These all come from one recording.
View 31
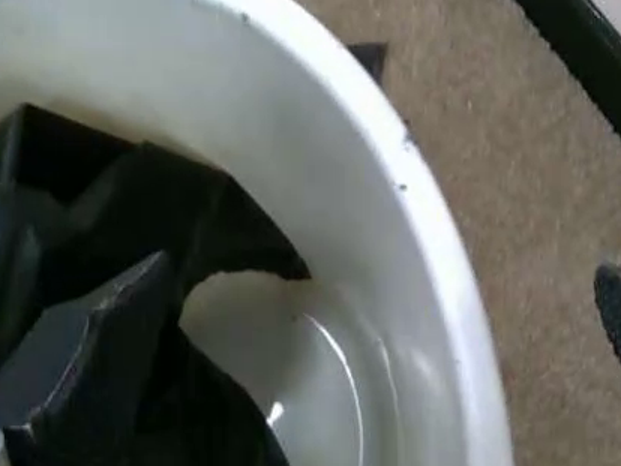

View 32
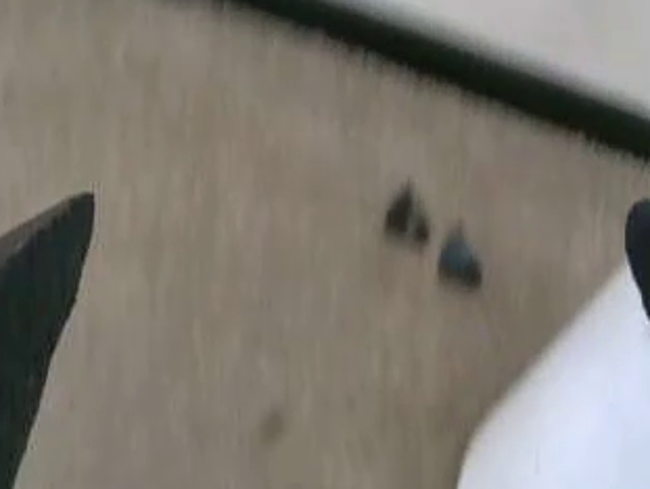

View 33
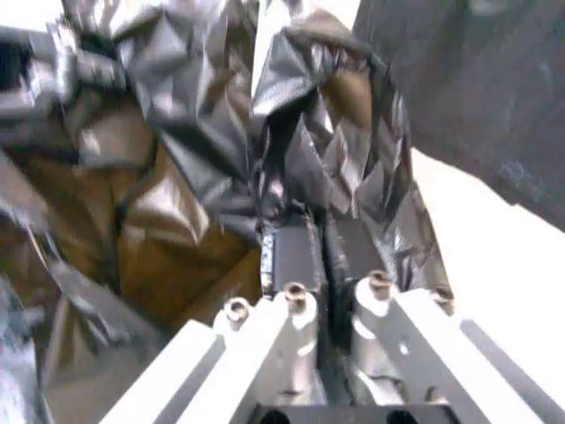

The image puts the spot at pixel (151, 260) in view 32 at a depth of 54.1 cm.
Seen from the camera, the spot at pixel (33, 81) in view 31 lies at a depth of 18.5 cm.
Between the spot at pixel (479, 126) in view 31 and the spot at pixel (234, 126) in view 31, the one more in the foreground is the spot at pixel (234, 126) in view 31.
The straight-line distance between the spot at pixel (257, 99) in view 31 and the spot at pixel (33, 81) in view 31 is 8.4 cm.
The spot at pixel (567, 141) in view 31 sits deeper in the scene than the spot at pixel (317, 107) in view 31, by 24.6 cm.
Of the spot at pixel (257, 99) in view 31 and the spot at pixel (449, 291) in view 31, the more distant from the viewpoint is the spot at pixel (257, 99) in view 31.
